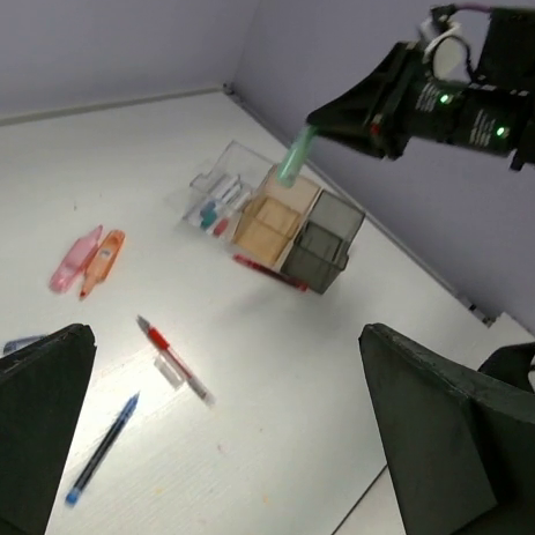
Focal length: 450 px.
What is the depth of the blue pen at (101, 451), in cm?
41.6
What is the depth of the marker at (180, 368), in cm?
52.9
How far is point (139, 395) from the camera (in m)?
0.477
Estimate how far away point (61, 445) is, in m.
0.125
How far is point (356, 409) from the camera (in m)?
0.560
